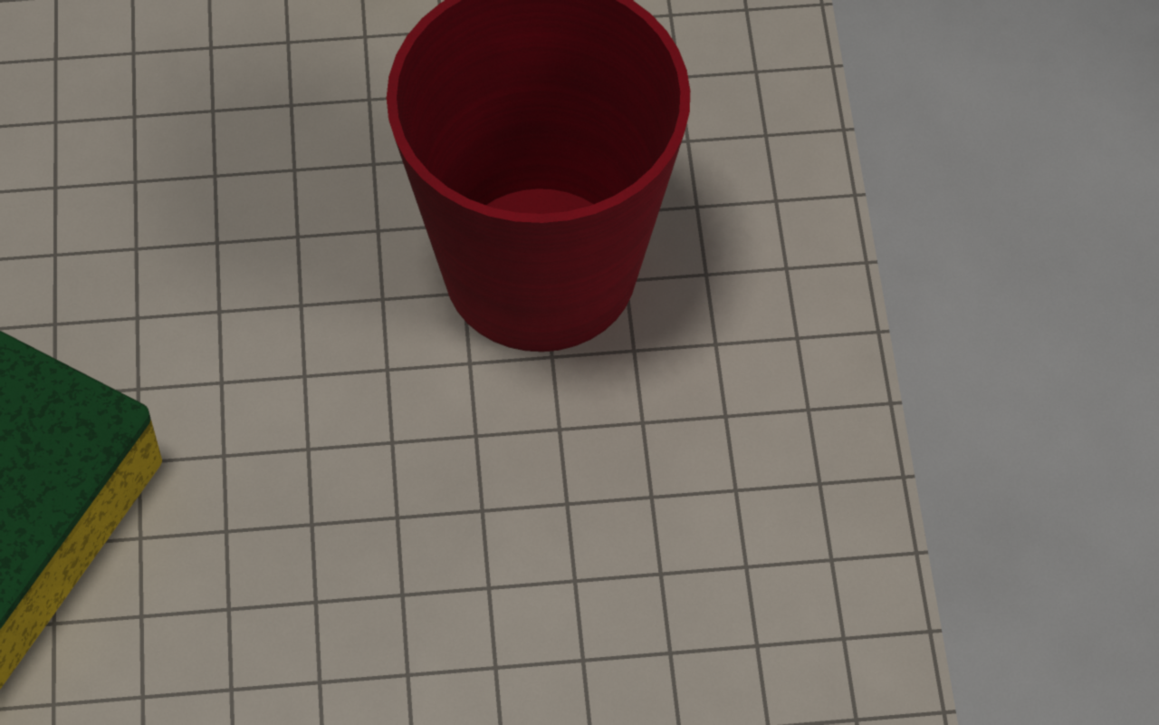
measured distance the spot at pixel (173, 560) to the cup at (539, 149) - 175 millimetres
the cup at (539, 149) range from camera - 864 millimetres
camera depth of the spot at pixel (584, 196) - 876 millimetres
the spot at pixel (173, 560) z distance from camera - 816 millimetres
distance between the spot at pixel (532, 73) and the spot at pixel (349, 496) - 142 millimetres
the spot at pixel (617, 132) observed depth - 843 millimetres
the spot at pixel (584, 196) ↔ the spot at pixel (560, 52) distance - 63 millimetres
